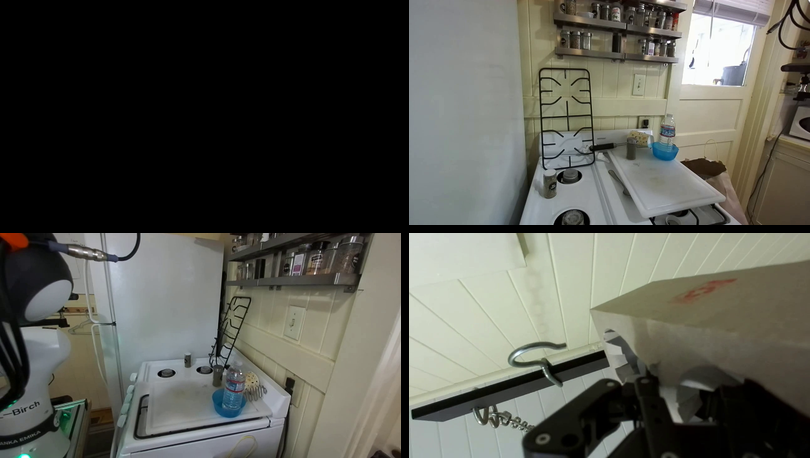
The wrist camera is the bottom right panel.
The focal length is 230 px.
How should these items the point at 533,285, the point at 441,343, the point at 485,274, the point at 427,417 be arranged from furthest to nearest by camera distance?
the point at 441,343
the point at 533,285
the point at 485,274
the point at 427,417

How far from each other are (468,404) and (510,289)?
290 millimetres

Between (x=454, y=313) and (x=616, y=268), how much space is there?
0.36 m

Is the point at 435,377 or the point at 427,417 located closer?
the point at 427,417

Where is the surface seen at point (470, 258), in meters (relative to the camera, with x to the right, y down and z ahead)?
(-0.216, -0.135, 0.352)

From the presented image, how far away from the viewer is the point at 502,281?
44.3 cm

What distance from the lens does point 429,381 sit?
0.71 meters

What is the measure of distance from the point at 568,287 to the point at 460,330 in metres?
0.27

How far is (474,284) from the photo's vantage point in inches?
16.77

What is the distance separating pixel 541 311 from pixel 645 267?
0.28m

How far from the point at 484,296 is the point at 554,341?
317 mm

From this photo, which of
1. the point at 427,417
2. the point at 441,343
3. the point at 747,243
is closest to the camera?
the point at 427,417

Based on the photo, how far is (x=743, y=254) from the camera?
2.270 ft

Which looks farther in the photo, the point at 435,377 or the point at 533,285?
the point at 435,377

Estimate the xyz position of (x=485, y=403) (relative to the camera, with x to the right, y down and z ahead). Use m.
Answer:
(-0.145, 0.067, 0.266)

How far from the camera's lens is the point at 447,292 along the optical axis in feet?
1.38

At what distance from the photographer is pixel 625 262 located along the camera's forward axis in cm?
52.3

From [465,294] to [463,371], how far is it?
39.4cm

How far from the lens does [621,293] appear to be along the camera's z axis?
2.089 ft

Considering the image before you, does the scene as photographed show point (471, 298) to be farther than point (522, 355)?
No

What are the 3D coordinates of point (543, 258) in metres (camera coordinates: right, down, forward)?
(-0.125, -0.163, 0.424)

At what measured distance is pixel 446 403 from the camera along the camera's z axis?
9.28 inches

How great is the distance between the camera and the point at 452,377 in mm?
748
